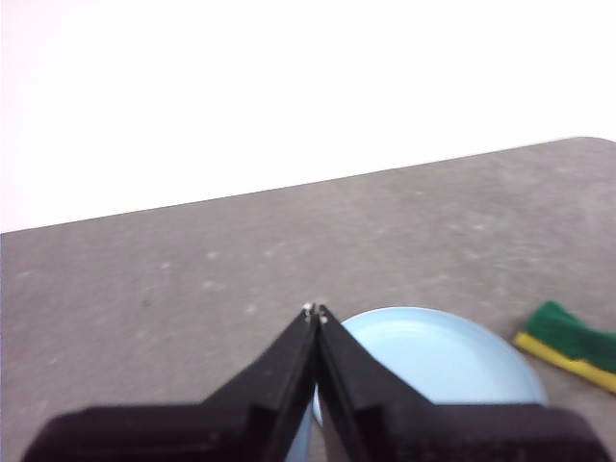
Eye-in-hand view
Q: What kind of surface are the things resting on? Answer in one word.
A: Table
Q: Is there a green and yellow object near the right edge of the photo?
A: Yes, there is
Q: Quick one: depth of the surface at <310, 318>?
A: ~11.9 cm
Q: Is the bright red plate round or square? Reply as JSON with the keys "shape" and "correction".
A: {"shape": "round", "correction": "The plate is light blue, not bright red."}
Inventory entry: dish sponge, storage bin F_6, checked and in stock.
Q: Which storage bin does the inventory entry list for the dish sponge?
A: F_6
